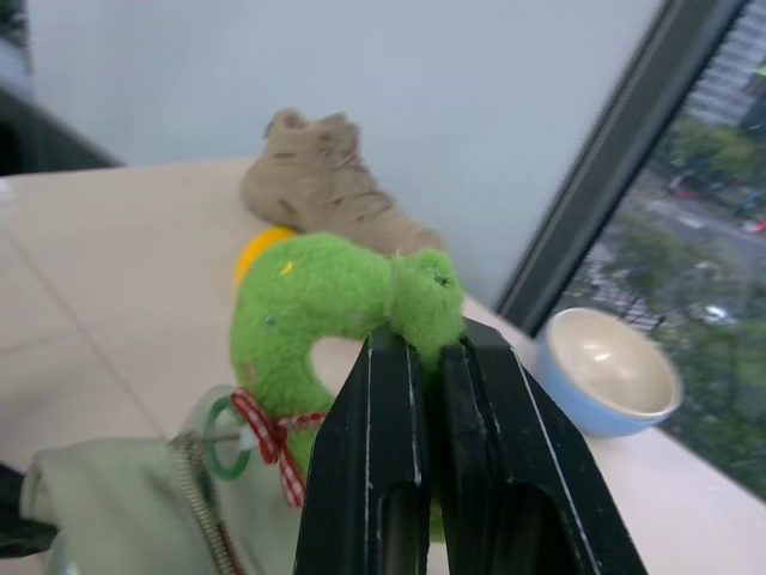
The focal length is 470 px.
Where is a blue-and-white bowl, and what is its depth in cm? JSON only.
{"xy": [606, 373], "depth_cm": 46.3}
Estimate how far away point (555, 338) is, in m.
0.45
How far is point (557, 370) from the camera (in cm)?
42.8
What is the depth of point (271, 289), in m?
0.11
